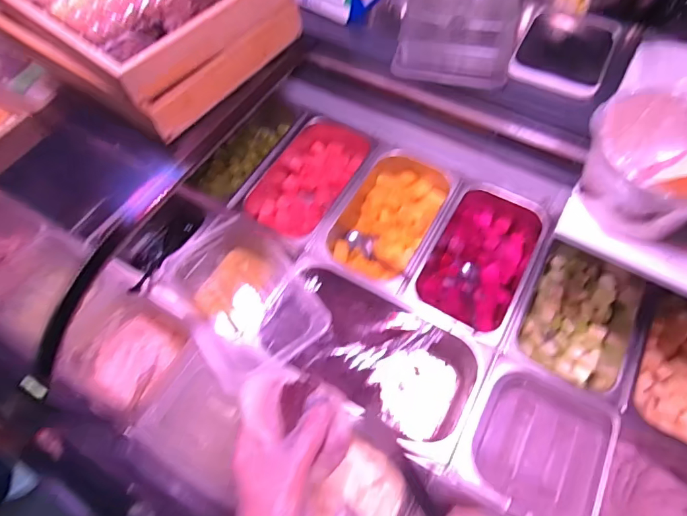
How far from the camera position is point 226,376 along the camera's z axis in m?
0.59

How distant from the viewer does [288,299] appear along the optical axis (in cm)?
67.6

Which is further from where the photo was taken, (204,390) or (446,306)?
(446,306)

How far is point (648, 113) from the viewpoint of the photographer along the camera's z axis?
0.48 m

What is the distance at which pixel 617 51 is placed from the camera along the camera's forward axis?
638mm

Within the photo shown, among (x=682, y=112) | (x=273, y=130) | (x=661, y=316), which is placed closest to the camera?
(x=682, y=112)

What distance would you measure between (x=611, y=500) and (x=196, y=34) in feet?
2.68

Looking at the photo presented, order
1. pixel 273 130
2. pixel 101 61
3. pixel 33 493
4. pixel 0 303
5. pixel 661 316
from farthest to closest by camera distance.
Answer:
pixel 33 493 → pixel 273 130 → pixel 0 303 → pixel 661 316 → pixel 101 61

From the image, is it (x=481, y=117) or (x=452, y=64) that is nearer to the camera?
(x=452, y=64)

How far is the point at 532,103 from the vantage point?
2.128ft

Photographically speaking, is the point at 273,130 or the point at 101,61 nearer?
the point at 101,61

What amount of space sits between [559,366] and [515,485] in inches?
8.28

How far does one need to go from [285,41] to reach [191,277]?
410mm

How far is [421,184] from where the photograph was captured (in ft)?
2.69

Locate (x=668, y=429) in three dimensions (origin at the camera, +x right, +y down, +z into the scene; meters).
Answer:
(0.454, 0.236, 0.621)

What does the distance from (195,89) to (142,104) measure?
0.08 metres

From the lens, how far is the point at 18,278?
73.5cm

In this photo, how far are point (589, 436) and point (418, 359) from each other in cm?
25.6

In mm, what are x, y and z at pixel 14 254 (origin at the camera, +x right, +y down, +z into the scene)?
(-513, -11, 745)

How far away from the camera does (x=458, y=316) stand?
2.415ft

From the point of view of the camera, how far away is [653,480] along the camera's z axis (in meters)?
0.60

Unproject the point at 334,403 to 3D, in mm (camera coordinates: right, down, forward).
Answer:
(-8, 144, 473)

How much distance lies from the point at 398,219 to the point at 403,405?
305mm
